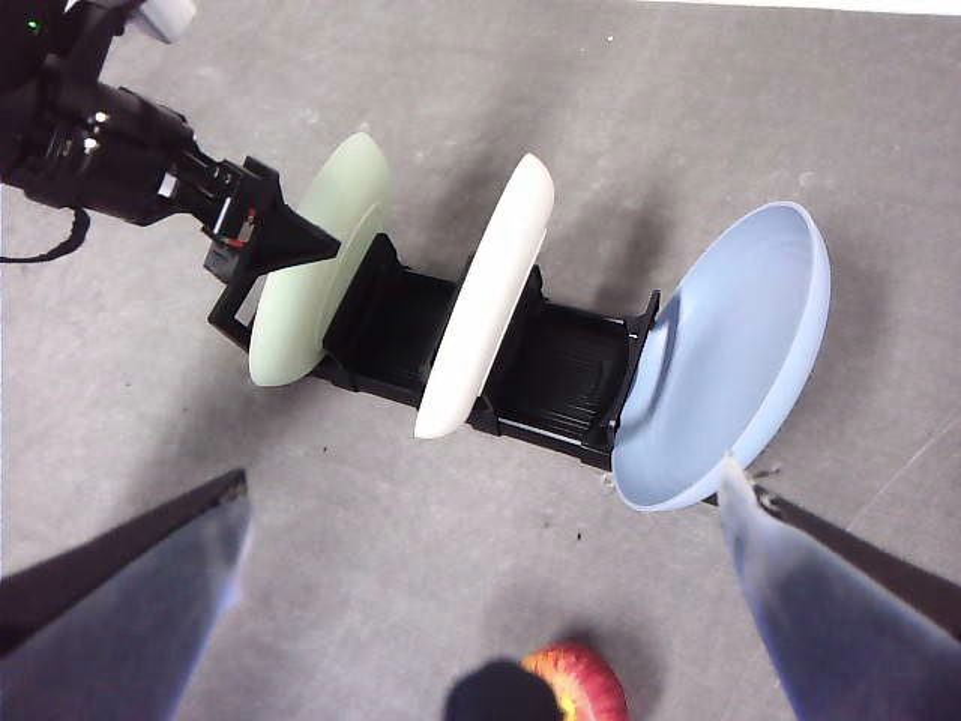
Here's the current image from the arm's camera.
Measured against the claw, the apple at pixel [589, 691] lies right.
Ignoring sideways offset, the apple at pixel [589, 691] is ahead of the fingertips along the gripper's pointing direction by 17 cm.
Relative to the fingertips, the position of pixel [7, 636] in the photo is lower.
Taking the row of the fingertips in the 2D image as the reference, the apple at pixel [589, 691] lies below it.
